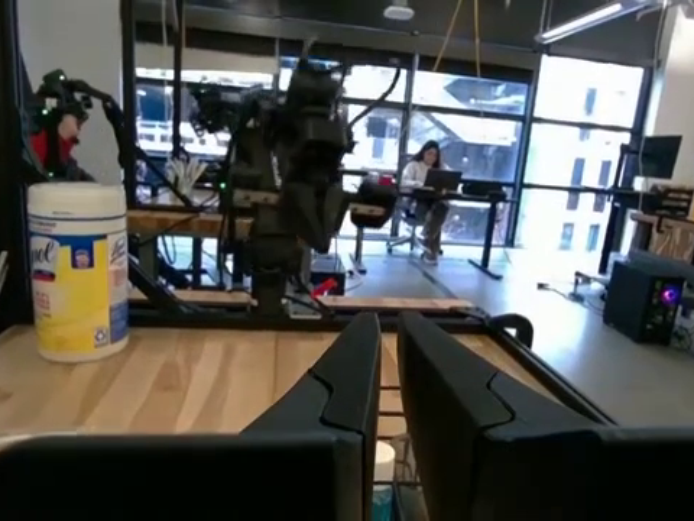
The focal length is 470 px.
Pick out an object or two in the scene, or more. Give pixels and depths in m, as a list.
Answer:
- seated person (430,172): 4.276 m

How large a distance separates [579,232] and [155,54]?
4.674 meters

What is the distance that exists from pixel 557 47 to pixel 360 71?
203.9cm

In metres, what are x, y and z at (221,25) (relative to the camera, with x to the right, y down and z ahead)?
(-1.158, -2.181, 4.323)

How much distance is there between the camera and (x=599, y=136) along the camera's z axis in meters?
4.947

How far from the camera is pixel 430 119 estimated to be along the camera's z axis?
482.8 centimetres

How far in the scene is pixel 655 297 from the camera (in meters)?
2.957

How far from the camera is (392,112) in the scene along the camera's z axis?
4.784 m

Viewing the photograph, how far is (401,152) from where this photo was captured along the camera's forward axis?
4884 millimetres

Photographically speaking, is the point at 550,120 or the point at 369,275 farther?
the point at 550,120

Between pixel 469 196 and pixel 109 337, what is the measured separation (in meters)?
4.198

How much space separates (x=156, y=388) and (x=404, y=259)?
158.40 inches

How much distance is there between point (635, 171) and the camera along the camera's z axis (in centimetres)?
381.7

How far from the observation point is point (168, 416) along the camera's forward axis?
48.9 centimetres

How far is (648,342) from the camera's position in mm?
3023

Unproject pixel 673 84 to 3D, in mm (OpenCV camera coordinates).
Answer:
(3316, -1785, 4657)

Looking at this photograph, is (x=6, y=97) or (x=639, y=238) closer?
(x=6, y=97)
